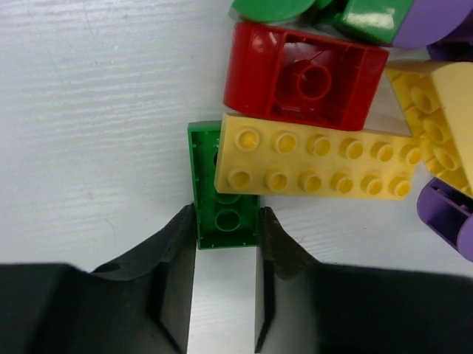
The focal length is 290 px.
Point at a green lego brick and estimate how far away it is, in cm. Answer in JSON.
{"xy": [373, 21], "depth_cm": 9.0}
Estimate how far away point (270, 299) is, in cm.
6.3
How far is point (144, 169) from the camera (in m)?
0.139
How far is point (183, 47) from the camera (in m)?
0.117
